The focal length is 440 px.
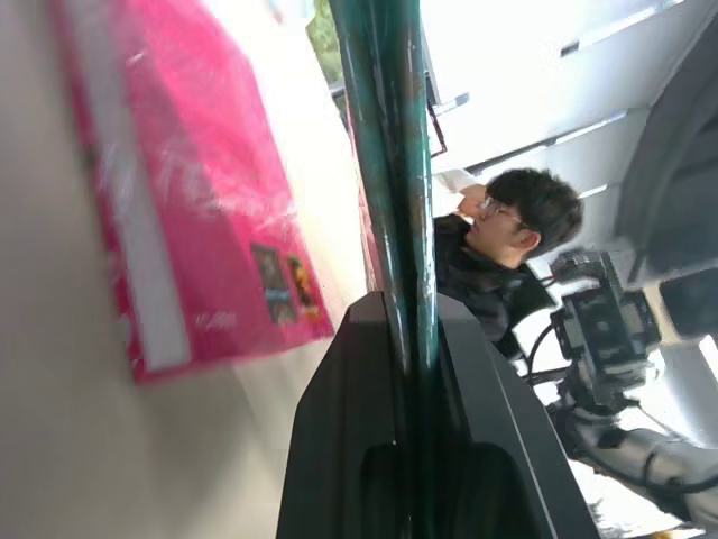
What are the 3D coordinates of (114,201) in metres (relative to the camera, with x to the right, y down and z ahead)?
(-0.085, -0.024, 0.152)

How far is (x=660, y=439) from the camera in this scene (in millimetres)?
371

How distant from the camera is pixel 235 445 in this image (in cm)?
16.3

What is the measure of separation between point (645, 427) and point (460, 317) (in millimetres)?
396

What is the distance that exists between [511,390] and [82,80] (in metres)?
0.177

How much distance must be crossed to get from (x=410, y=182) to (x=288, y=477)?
0.143 feet

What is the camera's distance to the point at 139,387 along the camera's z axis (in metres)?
0.134

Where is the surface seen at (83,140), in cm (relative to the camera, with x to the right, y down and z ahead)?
(-9.5, -4.5, 14.9)

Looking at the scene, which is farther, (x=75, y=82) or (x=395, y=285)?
(x=75, y=82)

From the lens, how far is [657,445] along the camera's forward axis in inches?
14.47

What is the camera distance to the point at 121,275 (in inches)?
5.65

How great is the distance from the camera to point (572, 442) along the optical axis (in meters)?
0.401

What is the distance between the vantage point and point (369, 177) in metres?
0.064

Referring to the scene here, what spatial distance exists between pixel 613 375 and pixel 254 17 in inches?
15.38

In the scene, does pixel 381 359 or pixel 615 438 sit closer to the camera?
pixel 381 359

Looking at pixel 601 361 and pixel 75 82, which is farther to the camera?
pixel 601 361

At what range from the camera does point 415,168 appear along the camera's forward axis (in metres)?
0.062
